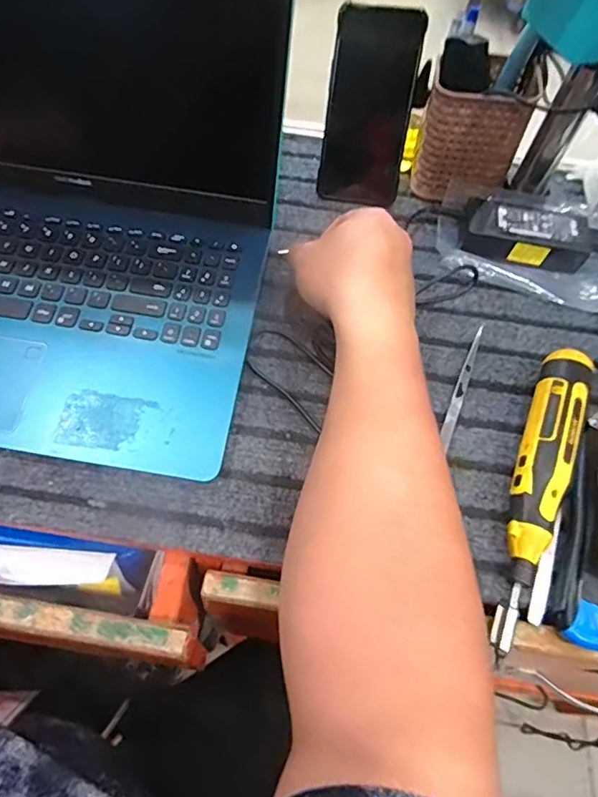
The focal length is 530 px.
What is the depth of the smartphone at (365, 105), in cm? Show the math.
Edge pixels: (385, 6), (356, 203)
Physical size across the line of sight ≈ 18.2 cm
Size in pixels = √((385 − 356)² + (203 − 6)²) = 199 px
Depth = focal length × physical size ÷ size in pixels = 530 × 18.2 ÷ 199 = 48.5 cm
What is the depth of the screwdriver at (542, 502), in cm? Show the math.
Edge pixels: (573, 350), (498, 656)
Physical size across the line of sight ≈ 21.2 cm
Size in pixels = √((573 − 498)² + (656 − 350)²) = 315 px
Depth = focal length × physical size ÷ size in pixels = 530 × 21.2 ÷ 315 = 35.7 cm
